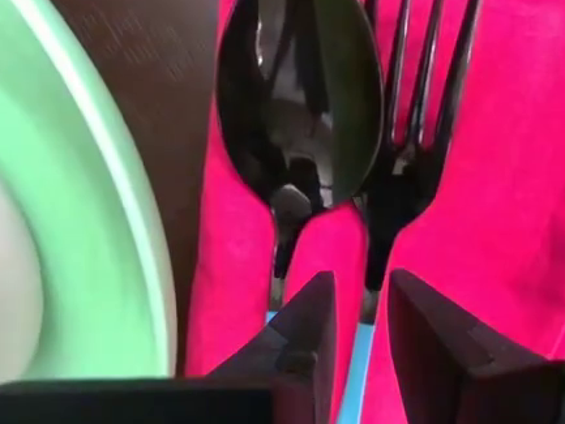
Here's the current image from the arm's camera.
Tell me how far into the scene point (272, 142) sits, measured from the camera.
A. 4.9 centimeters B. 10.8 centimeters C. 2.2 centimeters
B
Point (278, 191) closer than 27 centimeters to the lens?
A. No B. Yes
B
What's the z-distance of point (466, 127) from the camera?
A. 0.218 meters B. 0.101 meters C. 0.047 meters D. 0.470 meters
B
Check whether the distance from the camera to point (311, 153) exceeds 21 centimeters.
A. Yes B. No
B
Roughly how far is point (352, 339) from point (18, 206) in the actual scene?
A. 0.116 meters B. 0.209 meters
A
